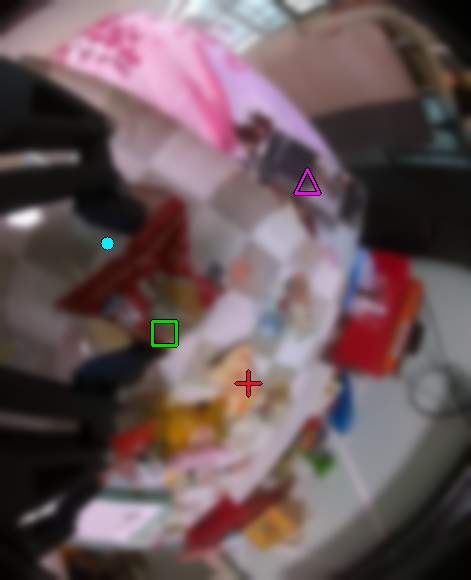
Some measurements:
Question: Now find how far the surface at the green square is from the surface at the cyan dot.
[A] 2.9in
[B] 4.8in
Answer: [B]

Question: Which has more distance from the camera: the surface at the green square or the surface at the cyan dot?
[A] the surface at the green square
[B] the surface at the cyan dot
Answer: [B]

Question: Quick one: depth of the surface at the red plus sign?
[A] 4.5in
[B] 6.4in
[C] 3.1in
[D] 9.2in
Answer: [D]

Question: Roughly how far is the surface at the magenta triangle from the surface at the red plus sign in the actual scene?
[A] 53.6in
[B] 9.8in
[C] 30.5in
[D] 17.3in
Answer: [B]

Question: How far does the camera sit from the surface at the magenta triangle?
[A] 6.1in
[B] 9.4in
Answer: [B]

